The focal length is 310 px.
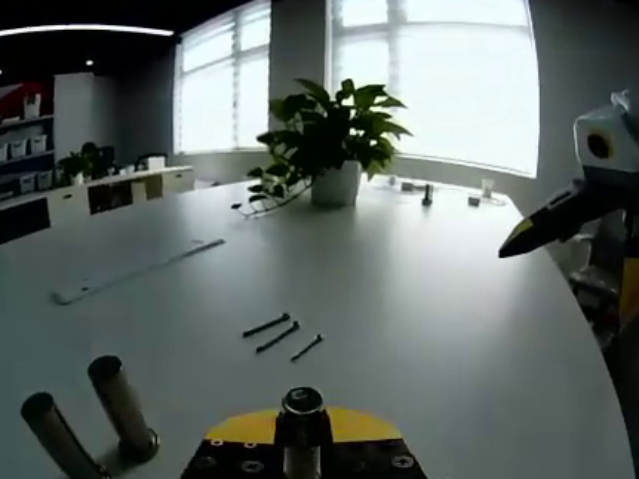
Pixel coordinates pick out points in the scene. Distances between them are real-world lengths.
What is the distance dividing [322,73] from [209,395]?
2814 mm

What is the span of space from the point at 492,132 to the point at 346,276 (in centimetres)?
221.0

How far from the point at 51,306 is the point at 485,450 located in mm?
452

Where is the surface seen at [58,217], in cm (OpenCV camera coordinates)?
(-217.2, -26.0, 197.0)

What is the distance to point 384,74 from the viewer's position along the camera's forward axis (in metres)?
2.31

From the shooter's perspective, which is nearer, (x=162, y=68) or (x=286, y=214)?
(x=286, y=214)

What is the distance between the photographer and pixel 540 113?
1.73m

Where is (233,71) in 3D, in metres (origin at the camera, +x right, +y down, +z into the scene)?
(-0.933, -1.947, 3.146)

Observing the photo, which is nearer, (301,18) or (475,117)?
(475,117)

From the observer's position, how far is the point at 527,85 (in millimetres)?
1753

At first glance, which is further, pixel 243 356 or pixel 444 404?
pixel 243 356

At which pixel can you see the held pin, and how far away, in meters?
[300,421], 0.097 meters

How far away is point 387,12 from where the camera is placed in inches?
83.90

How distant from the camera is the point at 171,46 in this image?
356.2 centimetres

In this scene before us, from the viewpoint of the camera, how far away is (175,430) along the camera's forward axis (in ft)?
0.49

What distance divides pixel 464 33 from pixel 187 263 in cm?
259.0

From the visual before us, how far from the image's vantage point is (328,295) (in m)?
0.34

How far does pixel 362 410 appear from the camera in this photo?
183 millimetres
